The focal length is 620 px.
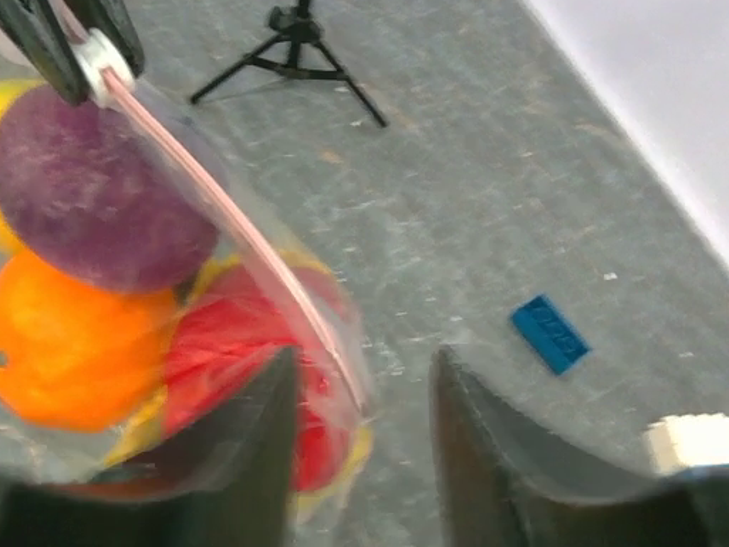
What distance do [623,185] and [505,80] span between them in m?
0.180

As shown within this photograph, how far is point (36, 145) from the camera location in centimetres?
18.1

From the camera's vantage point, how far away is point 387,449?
43.7cm

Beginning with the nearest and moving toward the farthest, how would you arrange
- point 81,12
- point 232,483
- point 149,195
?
point 232,483, point 81,12, point 149,195

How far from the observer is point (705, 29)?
0.640 meters

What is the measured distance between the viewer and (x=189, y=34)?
24.26 inches

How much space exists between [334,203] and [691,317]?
14.13 inches

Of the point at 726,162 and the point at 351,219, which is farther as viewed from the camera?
the point at 726,162

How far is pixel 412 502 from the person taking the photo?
421 millimetres

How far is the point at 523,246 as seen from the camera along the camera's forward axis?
576 mm

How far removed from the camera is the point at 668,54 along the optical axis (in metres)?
0.680

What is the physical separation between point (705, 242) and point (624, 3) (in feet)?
0.969

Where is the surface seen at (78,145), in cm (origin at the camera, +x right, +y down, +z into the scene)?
(-8.3, -3.7, 18.1)

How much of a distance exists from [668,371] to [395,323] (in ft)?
0.838

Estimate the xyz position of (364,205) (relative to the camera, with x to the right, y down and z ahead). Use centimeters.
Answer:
(0.0, -6.1, 55.3)

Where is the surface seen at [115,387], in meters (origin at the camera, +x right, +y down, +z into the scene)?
(-0.086, 0.039, 0.212)

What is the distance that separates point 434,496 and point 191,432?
1.202ft

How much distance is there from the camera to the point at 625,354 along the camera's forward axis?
1.769 feet

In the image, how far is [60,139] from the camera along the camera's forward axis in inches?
7.12

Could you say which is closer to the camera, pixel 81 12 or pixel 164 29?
pixel 81 12

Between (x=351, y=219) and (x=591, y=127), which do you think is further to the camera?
(x=591, y=127)

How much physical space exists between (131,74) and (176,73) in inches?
18.77

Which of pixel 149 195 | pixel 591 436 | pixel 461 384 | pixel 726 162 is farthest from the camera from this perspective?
pixel 726 162
